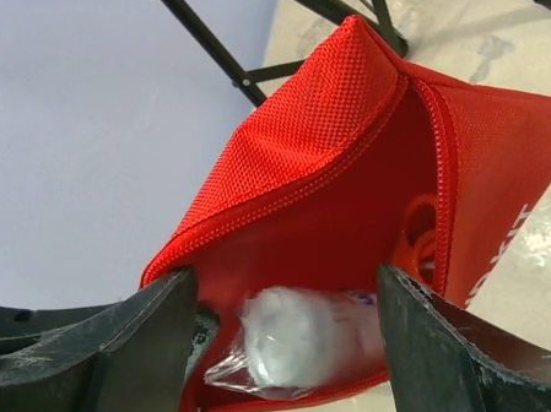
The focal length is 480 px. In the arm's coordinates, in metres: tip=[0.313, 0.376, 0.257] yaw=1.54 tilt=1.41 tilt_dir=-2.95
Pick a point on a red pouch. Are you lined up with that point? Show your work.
Red pouch: pixel (325, 179)
Going straight down, the gripper lands at: (357, 292)
Error right in the image ≈ 0.030 m (as if seen from straight overhead; perspective puts the point's pixel left of the landing spot)
Error up in the image ≈ 0.018 m
Image right, in the arm's axes = (cos(yaw), sin(yaw)) = (cos(1.54), sin(1.54)) = (0.031, 1.000)
Image up, in the arm's axes = (-sin(yaw), cos(yaw)) = (-1.000, 0.031)
Move = error right × image right + error up × image up = 0.030 × (0.031, 1.000) + 0.018 × (-1.000, 0.031) = (-0.017, 0.031) m
Goal = tip + move = (0.313, 0.376) + (-0.017, 0.031) = (0.296, 0.407) m
Distance to move = √((-0.017)² + 0.031²) = 0.035 m
Lined up (within 0.02 m)? 0.035 ≥ 0.02, so no
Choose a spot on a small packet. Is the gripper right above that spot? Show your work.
Small packet: pixel (301, 342)
Going straight down, the gripper lands at: (357, 292)
Error right in the image ≈ -0.007 m
Error up in the image ≈ -0.018 m
Image right, in the arm's axes = (cos(yaw), sin(yaw)) = (cos(1.54), sin(1.54)) = (0.031, 1.000)
Image up, in the arm's axes = (-sin(yaw), cos(yaw)) = (-1.000, 0.031)
Move = error right × image right + error up × image up = -0.007 × (0.031, 1.000) + (-0.018) × (-1.000, 0.031) = (0.018, -0.008) m
Goal = tip + move = (0.313, 0.376) + (0.018, -0.008) = (0.331, 0.368) m
Distance to move = √(0.018² + (-0.008)²) = 0.01970 m
Lined up (within 0.02 m)? 0.01970 < 0.02, so yes
